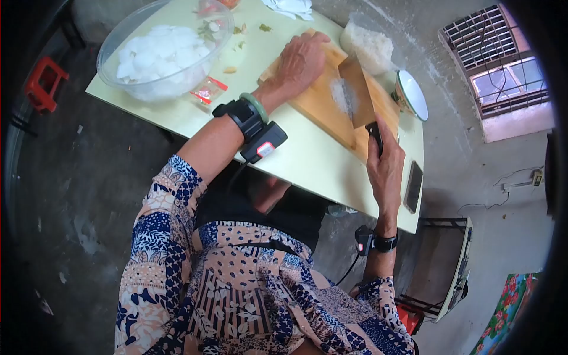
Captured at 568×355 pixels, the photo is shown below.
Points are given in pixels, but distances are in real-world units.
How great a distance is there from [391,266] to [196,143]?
17.81 inches

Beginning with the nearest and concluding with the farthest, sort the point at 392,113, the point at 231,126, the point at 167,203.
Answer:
the point at 167,203 → the point at 231,126 → the point at 392,113

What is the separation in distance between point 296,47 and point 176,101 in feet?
0.743

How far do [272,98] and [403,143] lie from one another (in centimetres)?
46.5

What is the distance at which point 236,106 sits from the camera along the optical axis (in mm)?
244

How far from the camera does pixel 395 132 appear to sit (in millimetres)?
454

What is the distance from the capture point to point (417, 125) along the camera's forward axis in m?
0.555

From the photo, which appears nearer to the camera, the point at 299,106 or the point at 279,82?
the point at 279,82

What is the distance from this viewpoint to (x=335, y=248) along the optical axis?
3.859 ft

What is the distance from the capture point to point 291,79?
261 millimetres

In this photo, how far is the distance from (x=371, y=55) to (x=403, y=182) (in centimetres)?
38.4

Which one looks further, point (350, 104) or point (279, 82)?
point (350, 104)

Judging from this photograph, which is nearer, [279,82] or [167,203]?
[167,203]

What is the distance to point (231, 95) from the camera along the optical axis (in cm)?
30.3

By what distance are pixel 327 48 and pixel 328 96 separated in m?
0.165

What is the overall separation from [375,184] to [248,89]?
0.289 meters

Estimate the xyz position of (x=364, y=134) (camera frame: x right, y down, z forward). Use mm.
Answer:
(187, -91, 381)

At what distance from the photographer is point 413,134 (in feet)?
1.726

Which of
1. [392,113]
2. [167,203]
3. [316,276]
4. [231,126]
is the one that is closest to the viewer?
[167,203]

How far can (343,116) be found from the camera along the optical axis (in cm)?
37.2

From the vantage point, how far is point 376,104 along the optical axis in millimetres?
428

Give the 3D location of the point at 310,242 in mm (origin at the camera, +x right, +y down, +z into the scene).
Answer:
(78, 187, 472)

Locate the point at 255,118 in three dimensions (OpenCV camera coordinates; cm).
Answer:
(-3.9, -8.1, 25.6)
